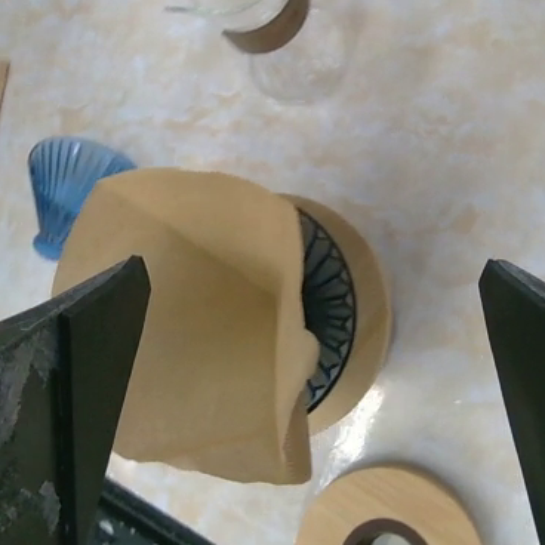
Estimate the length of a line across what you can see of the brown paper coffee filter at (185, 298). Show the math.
Real size ~ 9.5 cm
Opposite edges: (177, 465), (192, 172)
Apparent size = sqrt((192 - 177)**2 + (465 - 172)**2) = 293 px
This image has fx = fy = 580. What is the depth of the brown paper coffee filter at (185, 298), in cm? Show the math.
Distance = focal length * real size / apparent size = 580 * 9.5 / 293 = 18.8 cm
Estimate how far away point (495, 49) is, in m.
0.426
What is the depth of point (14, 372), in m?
0.084
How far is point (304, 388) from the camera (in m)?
0.174
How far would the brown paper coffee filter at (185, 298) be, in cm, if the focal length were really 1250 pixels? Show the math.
Distance = focal length * real size / apparent size = 1250 * 9.5 / 293 = 40.5 cm
